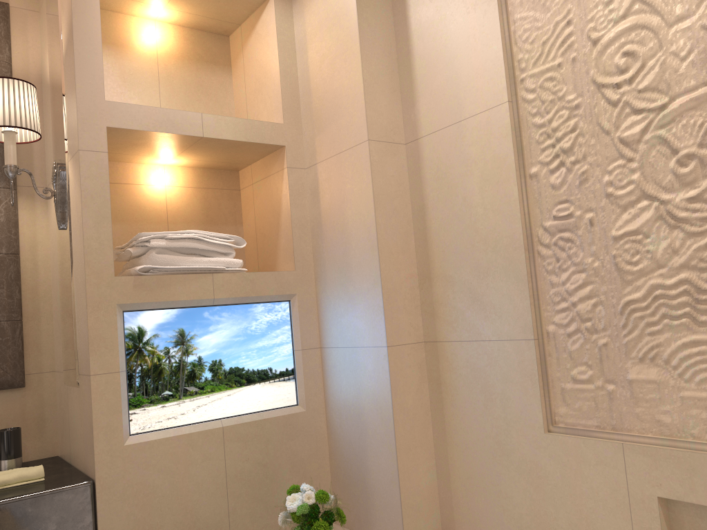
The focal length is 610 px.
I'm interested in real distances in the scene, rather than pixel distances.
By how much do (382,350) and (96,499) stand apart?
90 cm

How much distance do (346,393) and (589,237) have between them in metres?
0.94

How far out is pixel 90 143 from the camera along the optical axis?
1.77 m

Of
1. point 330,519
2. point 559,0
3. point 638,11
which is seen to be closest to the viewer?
point 638,11

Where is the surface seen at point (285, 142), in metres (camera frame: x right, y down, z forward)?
(-0.24, -0.43, 2.16)

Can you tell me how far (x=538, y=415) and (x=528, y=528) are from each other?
31cm

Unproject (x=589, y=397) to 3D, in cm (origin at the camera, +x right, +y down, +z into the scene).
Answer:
(58, 32, 150)

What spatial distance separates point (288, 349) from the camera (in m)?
2.09

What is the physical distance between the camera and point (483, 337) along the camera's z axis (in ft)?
5.69

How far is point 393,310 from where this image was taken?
188cm

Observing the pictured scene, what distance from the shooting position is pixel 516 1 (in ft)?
5.41

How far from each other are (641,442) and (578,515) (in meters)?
0.26

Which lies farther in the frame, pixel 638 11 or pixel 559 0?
pixel 559 0

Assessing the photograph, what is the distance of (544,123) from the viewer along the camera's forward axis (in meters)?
1.58

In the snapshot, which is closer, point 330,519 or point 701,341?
point 701,341

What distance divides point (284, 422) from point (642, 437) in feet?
3.61

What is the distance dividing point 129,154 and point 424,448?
1386 millimetres

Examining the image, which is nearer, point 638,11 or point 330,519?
point 638,11

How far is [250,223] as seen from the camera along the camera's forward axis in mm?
2385

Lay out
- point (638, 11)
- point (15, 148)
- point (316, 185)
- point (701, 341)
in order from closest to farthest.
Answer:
point (701, 341) → point (638, 11) → point (15, 148) → point (316, 185)

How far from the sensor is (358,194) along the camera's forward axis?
6.38 ft

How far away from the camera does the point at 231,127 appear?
204 cm

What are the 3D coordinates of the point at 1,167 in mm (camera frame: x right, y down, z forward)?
(-1168, -324, 2033)
